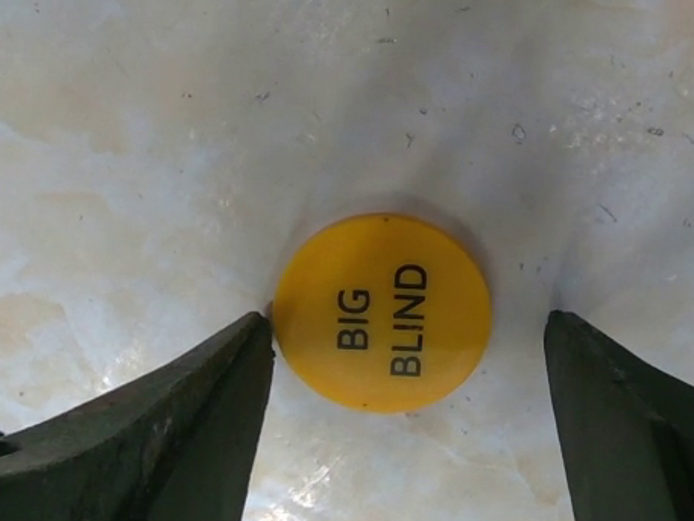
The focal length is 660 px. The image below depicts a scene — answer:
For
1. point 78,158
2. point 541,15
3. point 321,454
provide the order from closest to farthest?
point 541,15 < point 78,158 < point 321,454

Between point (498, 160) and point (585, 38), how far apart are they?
30mm

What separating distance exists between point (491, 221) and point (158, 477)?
83 millimetres

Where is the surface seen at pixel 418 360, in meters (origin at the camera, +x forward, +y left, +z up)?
(0.150, -0.017, -0.023)

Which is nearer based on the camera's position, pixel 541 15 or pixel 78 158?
pixel 541 15

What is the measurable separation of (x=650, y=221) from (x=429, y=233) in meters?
0.049

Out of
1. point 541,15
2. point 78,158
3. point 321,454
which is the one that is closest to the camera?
point 541,15

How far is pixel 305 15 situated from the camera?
0.127 meters

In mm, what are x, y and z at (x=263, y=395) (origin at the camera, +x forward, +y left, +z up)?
(144, 17, -29)

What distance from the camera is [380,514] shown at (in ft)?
0.570

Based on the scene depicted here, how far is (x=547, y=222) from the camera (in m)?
0.138

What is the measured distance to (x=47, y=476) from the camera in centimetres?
6.4

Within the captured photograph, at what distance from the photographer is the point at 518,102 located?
12.9 cm

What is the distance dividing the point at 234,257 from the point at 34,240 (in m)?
0.044

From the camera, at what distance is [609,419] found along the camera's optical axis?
97 mm

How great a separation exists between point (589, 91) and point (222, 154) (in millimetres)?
77

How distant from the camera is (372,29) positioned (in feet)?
0.415

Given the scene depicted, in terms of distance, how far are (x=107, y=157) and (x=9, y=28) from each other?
30 mm

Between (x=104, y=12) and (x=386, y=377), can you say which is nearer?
(x=104, y=12)

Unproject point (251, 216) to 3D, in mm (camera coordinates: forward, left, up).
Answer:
(144, 20, 10)

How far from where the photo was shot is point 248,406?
133 mm

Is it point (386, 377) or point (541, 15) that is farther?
point (386, 377)

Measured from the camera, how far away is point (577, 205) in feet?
0.447
